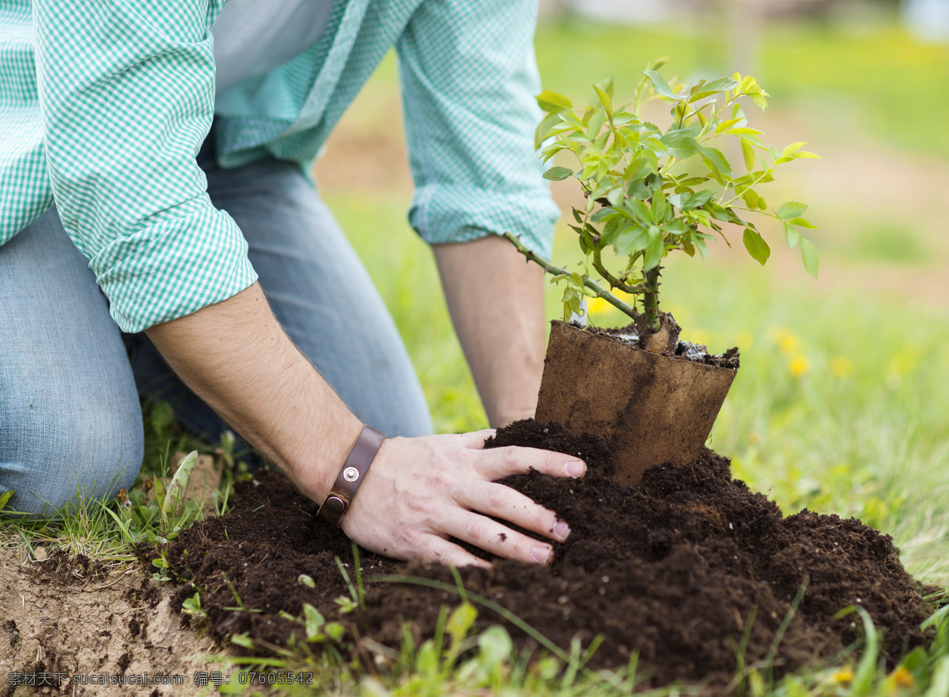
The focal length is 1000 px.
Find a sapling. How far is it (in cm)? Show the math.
Location: (661, 189)
Opposite edges: (553, 276), (767, 103)
Span in pixels = sqrt((767 - 553)**2 + (276 - 103)**2) = 275 px
Physical span ~ 19.4 cm
Distance from the camera = focal length * physical span / span in pixels = 1000 * 19.4 / 275 = 70.5 cm
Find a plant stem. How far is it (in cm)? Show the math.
Location: (566, 273)
Opposite edges: (504, 235), (639, 314)
Span in pixels = sqrt((639 - 504)**2 + (314 - 235)**2) = 156 px
Physical span ~ 11.8 cm
Distance from the camera = focal length * physical span / span in pixels = 1000 * 11.8 / 156 = 75.6 cm
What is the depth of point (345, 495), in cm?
77.0
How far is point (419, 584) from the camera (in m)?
0.674
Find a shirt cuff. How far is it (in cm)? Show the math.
Location: (172, 265)
Opposite edges: (106, 294), (243, 237)
Span in pixels = sqrt((243 - 106)**2 + (294 - 237)**2) = 148 px
Physical span ~ 10.9 cm
Distance from the camera = focal length * physical span / span in pixels = 1000 * 10.9 / 148 = 73.6 cm
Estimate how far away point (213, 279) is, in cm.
73.9
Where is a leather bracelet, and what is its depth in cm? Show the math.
Location: (351, 475)
Opposite edges: (327, 521), (375, 430)
Span in pixels = sqrt((375 - 327)**2 + (521 - 430)**2) = 103 px
Physical span ~ 8.1 cm
Distance from the camera = focal length * physical span / span in pixels = 1000 * 8.1 / 103 = 78.6 cm
